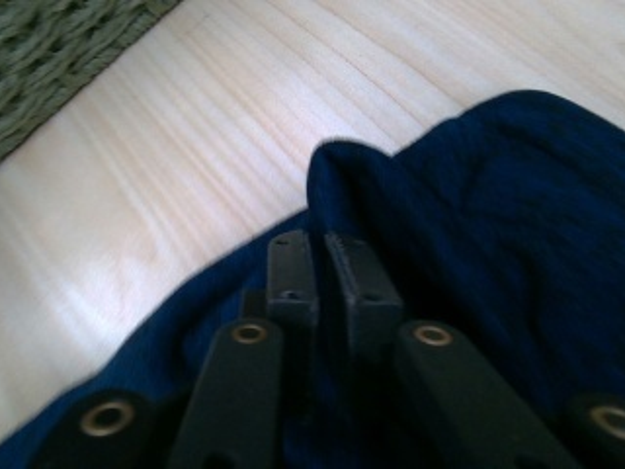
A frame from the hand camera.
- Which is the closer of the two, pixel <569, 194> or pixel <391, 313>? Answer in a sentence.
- Pixel <391, 313> is closer.
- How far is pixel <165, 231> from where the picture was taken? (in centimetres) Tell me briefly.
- Roughly 14.7 cm from the viewpoint.
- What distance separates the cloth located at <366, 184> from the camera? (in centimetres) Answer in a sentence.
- It's roughly 11.5 cm from the lens.
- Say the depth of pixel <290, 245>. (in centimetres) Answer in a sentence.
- I'd estimate 9.5 cm.
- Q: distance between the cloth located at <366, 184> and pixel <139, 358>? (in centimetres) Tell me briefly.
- Around 7.5 cm.
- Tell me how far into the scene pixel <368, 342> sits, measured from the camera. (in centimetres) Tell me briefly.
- 7.5 cm or so.
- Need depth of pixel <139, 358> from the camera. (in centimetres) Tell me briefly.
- Looks like 10.7 cm.
